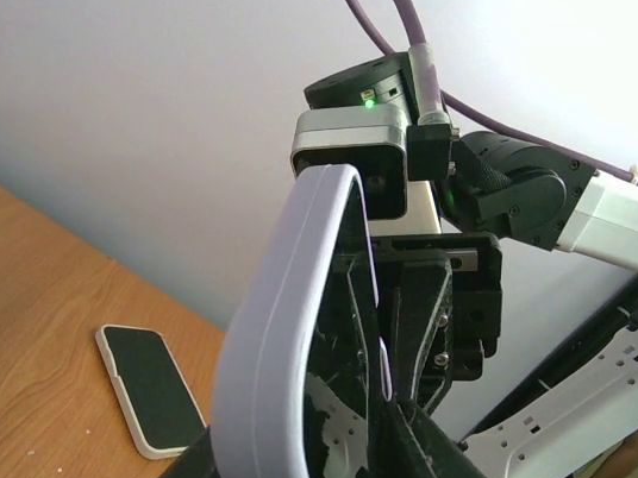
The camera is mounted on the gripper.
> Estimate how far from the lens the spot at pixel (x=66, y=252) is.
~21.3 in
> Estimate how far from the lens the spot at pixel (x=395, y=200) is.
~7.5 in
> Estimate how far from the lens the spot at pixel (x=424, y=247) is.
~8.4 in
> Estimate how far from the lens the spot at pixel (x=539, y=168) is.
~10.7 in
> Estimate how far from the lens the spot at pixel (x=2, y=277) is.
~17.2 in
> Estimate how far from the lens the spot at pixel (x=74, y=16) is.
~22.2 in
